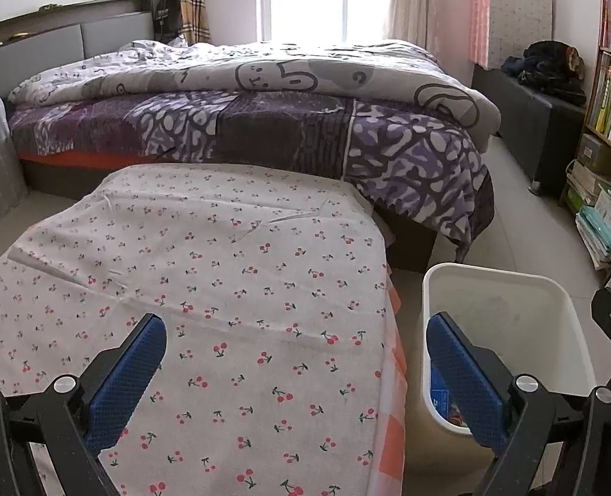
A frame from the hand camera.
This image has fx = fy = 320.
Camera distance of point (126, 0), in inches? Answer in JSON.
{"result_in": 60.2}
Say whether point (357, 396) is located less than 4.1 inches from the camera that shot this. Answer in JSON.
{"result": false}
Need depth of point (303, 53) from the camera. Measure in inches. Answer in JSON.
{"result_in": 45.3}
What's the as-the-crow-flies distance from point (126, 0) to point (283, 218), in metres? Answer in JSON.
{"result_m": 2.402}
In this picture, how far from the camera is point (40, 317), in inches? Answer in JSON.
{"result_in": 11.6}
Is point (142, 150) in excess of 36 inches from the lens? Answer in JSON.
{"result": false}
